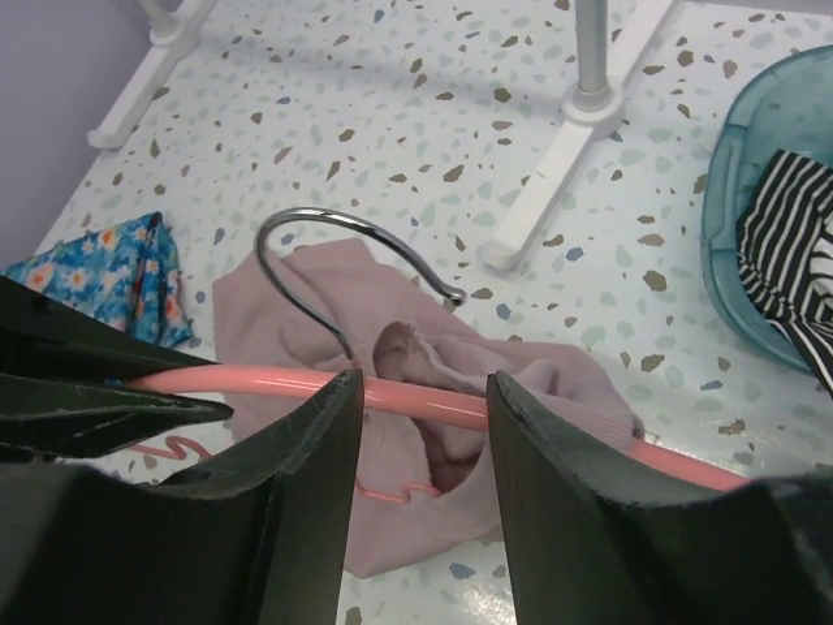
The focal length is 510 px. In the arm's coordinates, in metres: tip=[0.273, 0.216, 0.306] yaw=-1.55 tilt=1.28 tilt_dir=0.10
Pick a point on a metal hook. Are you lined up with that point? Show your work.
Metal hook: pixel (452, 293)
Where the gripper would land if lowered vertically: (441, 399)
Offset right in the picture ≈ -0.053 m (measured in the arm's xy plane; from this camera angle, the point appears right of the landing spot)
Offset up in the picture ≈ 0.160 m
Picture right, in the arm's axes = (cos(yaw), sin(yaw)) = (cos(-1.55), sin(-1.55)) = (0.021, -1.000)
Picture up, in the arm's axes = (-sin(yaw), cos(yaw)) = (1.000, 0.021)
Move = offset right · picture right + offset up · picture up = -0.053 · (0.021, -1.000) + 0.160 · (1.000, 0.021) = (0.159, 0.056) m
Goal = tip + move = (0.273, 0.216) + (0.159, 0.056) = (0.432, 0.272) m
Distance to move = √(0.159² + 0.056²) = 0.169 m
Lined up (within 0.02 m)? 0.169 ≥ 0.02, so no
